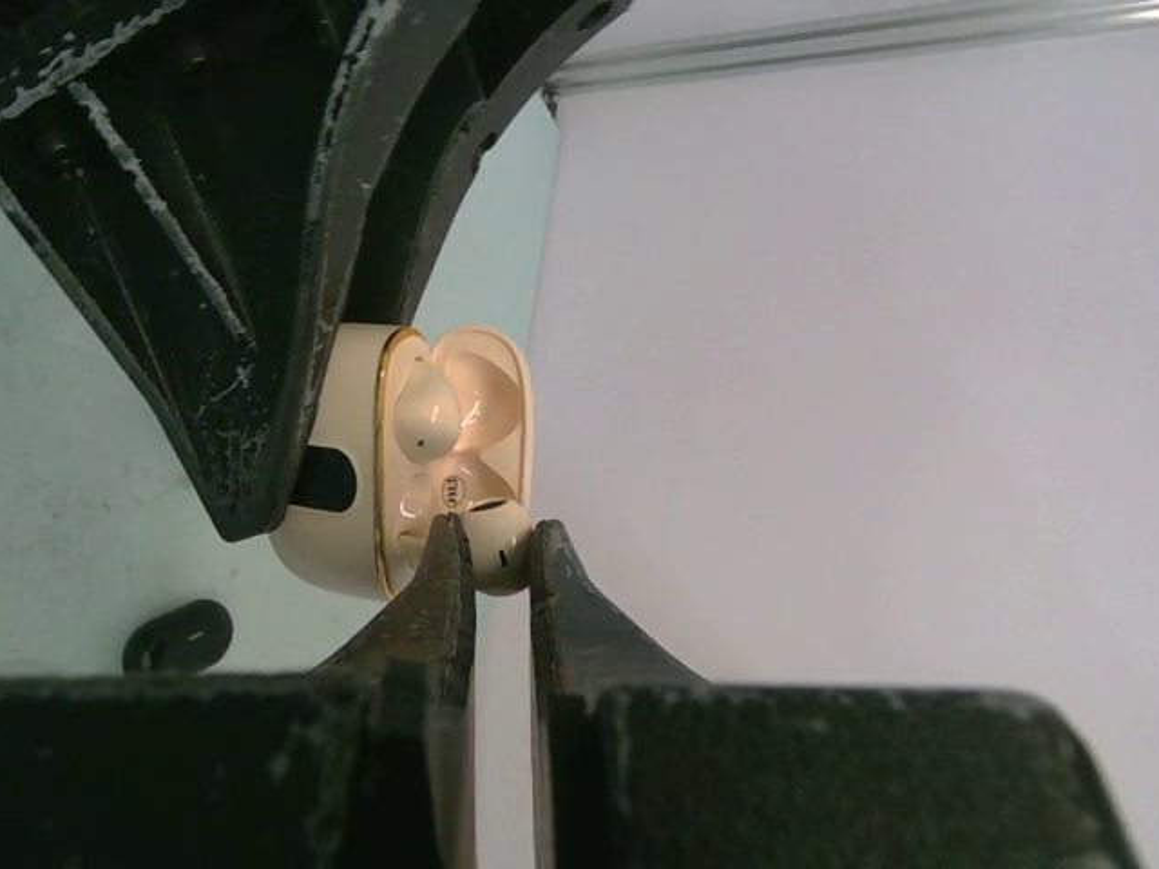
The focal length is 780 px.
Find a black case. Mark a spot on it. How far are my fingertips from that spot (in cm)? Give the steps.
Where the fingertips would meet: at (504, 529), depth: about 14.9 cm
Black case: at (178, 638), depth: about 40.8 cm
Ahead = object depth - fingertip depth = 40.8 - 14.9 = 25.9 cm
Right of the fingertips: about -17.3 cm
Down from the fingertips: about 8.9 cm
Total distance = sqrt(ahead^2 + right^2 + down^2) = sqrt(25.9^2 + (-17.3)^2 + 8.9^2) = 32.4 cm
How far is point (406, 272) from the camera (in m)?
0.153
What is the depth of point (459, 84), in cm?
14.1
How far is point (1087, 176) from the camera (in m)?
0.686
